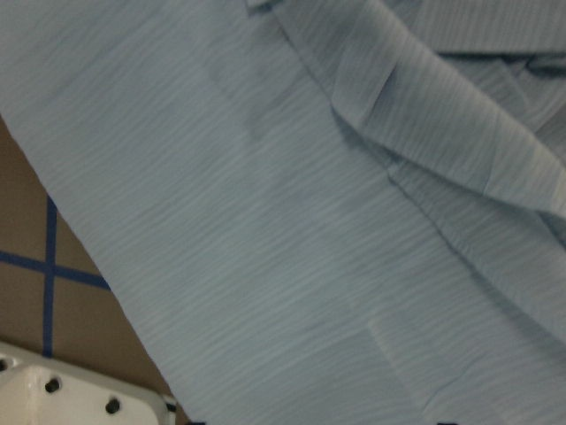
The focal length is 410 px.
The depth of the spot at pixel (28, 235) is 341 mm.
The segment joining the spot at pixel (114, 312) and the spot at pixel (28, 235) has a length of 100 mm.
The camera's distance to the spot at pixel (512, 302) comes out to 251 mm.
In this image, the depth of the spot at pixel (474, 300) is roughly 257 mm.
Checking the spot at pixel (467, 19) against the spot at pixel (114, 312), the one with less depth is the spot at pixel (467, 19).
